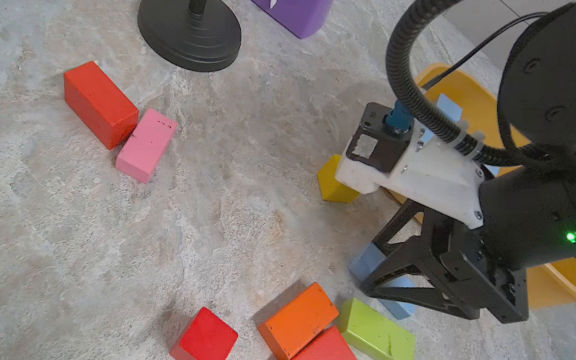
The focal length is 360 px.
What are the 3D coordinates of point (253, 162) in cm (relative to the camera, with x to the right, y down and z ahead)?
(-3.5, -1.4, 33.1)

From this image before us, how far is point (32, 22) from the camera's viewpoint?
292mm

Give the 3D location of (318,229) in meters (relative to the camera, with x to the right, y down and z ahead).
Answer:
(0.023, 0.042, 0.327)

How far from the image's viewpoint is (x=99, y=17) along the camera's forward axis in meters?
0.333

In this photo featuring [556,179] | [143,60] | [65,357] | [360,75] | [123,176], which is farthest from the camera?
[360,75]

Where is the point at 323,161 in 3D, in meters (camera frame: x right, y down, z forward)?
(0.030, -0.015, 0.374)

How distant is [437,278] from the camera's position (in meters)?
0.264

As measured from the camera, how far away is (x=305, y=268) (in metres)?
0.299

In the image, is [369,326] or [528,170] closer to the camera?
[528,170]

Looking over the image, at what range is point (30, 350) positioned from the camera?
17.5 centimetres

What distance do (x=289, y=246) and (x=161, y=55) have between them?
0.696ft

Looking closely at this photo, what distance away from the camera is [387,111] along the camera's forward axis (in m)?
0.263

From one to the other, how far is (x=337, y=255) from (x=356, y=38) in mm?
308

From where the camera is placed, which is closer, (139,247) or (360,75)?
(139,247)

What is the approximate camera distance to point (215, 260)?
0.264m

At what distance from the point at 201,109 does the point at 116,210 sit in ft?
0.423

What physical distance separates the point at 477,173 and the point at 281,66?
23.0 cm

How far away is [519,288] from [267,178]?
7.41 inches

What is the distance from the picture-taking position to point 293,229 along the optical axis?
1.031ft

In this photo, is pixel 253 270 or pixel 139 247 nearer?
pixel 139 247

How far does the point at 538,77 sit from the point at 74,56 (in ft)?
1.046

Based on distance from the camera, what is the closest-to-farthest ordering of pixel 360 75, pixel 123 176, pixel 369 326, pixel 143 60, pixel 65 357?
pixel 65 357
pixel 123 176
pixel 369 326
pixel 143 60
pixel 360 75

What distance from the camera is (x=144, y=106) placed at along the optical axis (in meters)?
0.304
